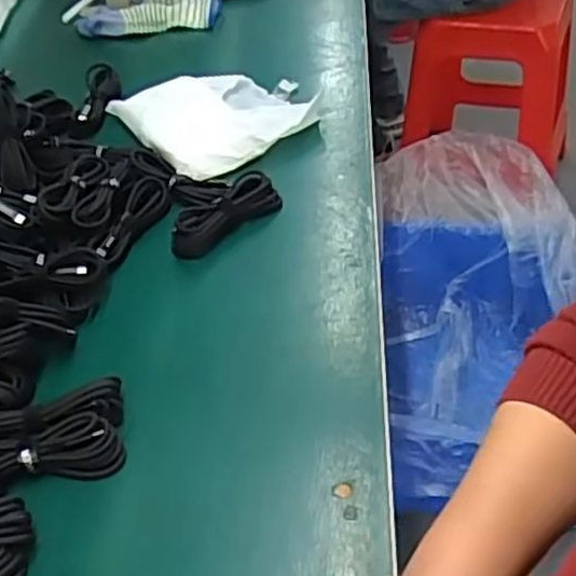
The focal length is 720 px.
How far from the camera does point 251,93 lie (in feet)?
2.68

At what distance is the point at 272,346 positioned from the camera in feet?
1.78

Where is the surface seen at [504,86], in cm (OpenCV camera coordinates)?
(60.0, -55.7, 206.0)

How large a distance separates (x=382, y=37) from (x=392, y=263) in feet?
3.42

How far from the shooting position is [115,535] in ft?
1.40

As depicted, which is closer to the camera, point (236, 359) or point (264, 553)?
point (264, 553)

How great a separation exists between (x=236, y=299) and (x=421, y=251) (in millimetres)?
964

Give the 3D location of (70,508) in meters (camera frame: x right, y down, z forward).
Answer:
(-0.136, 0.139, 0.443)

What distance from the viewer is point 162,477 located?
18.10 inches

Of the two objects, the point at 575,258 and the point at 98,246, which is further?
the point at 575,258

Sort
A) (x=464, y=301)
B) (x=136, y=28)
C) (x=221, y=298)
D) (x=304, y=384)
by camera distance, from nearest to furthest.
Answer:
(x=304, y=384)
(x=221, y=298)
(x=136, y=28)
(x=464, y=301)

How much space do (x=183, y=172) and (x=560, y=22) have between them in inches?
57.74

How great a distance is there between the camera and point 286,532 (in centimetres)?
41.7

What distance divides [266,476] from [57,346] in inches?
8.00

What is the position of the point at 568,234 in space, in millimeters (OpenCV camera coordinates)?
(536, -101, 1404)

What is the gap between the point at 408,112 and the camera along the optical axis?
210.6cm

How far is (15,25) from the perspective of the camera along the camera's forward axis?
104.0 cm

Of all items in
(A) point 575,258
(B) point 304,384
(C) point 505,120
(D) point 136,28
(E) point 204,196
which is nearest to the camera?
(B) point 304,384

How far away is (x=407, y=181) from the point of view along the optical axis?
61.49 inches

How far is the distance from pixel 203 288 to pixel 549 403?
31.0cm

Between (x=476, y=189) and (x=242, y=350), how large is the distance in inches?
45.52

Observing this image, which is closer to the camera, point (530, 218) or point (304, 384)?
point (304, 384)

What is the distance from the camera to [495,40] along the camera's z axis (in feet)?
5.66
